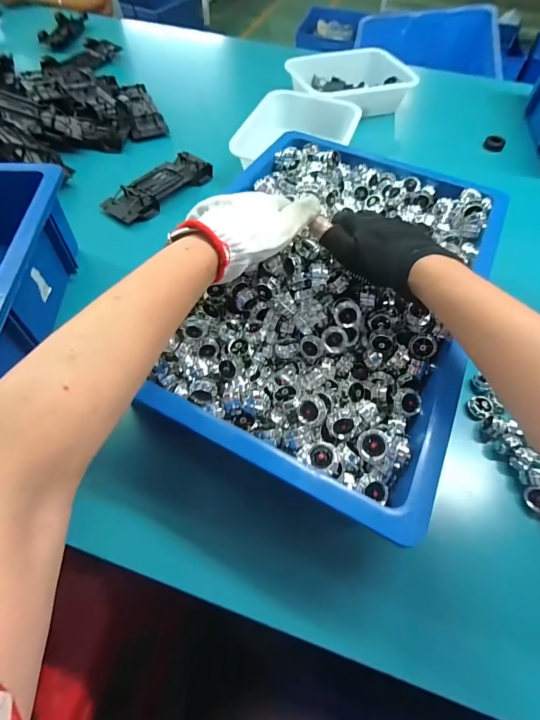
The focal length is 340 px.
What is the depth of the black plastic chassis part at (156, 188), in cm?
59.8
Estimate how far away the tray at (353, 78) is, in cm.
80.1
